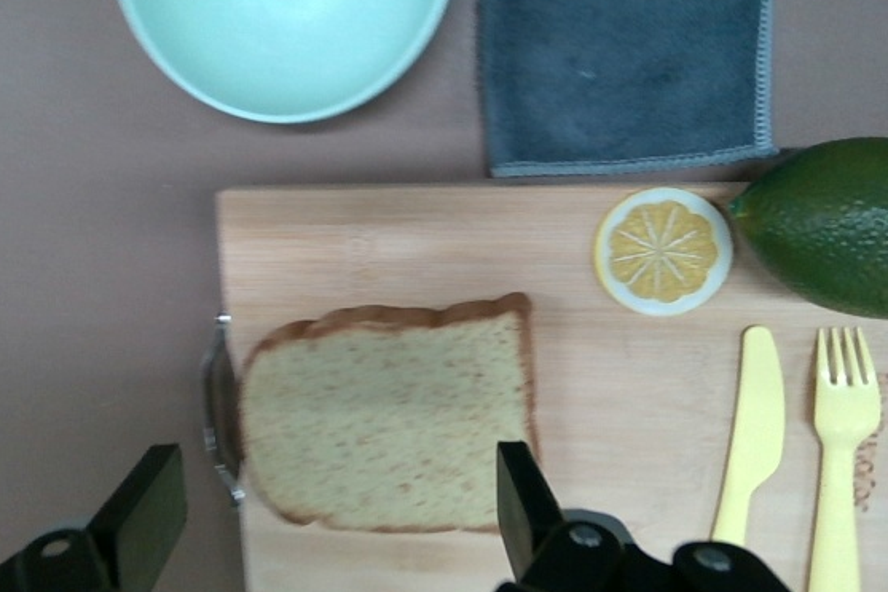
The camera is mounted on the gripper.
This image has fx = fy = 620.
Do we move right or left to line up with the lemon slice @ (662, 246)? right
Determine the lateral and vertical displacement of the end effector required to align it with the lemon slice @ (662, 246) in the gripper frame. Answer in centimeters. right by 13.7 cm / up by 4.1 cm
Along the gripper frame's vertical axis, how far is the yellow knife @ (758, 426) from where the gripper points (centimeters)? down by 4.5 cm
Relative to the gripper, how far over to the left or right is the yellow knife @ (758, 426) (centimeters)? right by 18.8 cm
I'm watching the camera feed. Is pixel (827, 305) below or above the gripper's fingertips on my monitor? above
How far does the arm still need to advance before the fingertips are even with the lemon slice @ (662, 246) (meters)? 0.114 m
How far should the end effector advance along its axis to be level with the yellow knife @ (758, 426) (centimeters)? 11.6 cm
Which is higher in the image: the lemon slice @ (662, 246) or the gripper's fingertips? the lemon slice @ (662, 246)
